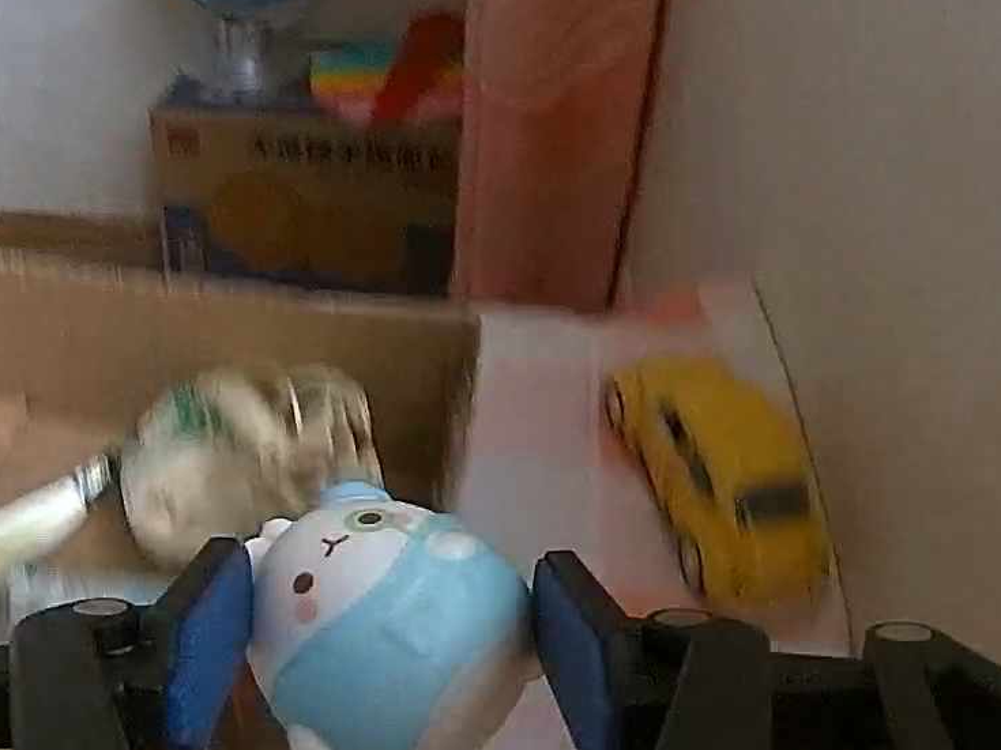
> Relative to the cardboard box at (38, 361), is the blue-and-white plush toy on the left or the right in the image?
A) right
B) left
A
> In the camera image, is the cardboard box at (38, 361) up or down from the blue-and-white plush toy?
A) down
B) up
B
> Is a finger opening of 0.03 m too small for the yellow toy car?
A) No
B) Yes
B
> In the picture, would the yellow toy car be moved right or left to get to the blue-and-white plush toy?
A) left
B) right
A
> To be at the blue-and-white plush toy, must the yellow toy car go farther from the camera or closer to it?
A) farther
B) closer
B
